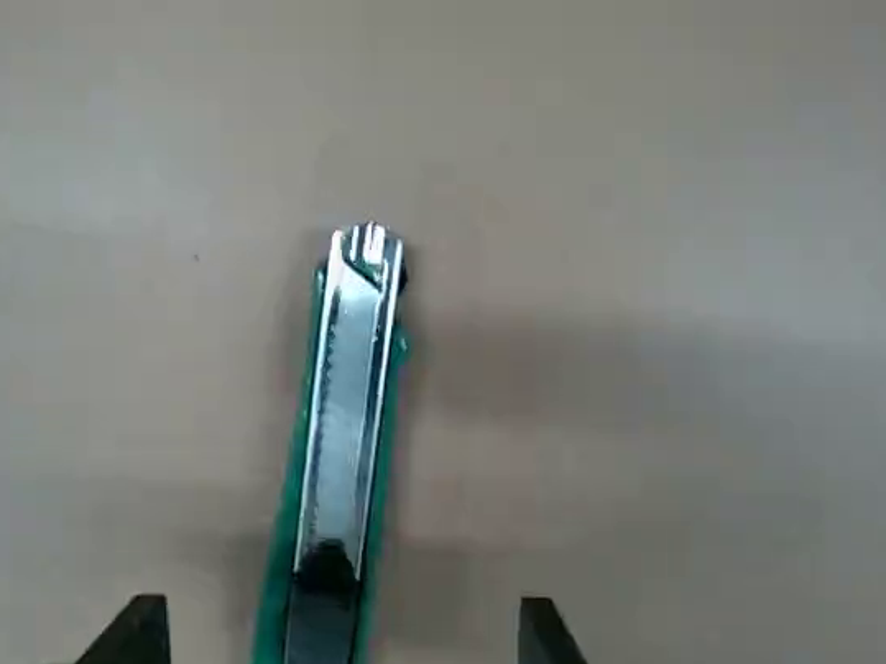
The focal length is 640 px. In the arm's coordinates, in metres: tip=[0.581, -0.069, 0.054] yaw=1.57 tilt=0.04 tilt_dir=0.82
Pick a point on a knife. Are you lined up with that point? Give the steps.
Knife: at (332, 492)
Going straight down, the gripper lands at: (352, 551)
Offset right in the picture ~ -0.005 m
Offset up in the picture ~ 0.019 m
Picture right, in the arm's axes = (cos(yaw), sin(yaw)) = (cos(1.57), sin(1.57)) = (0.001, 1.000)
Picture up, in the arm's axes = (-sin(yaw), cos(yaw)) = (-1.000, 0.001)
Move = offset right * picture right + offset up * picture up = -0.005 * (0.001, 1.000) + 0.019 * (-1.000, 0.001) = (-0.019, -0.005) m
Goal = tip + move = (0.581, -0.069) + (-0.019, -0.005) = (0.562, -0.074) m
Distance to move = sqrt((-0.019)**2 + (-0.005)**2) = 0.01965 m
Lined up (within 0.02 m)? 0.01965 < 0.02, so yes
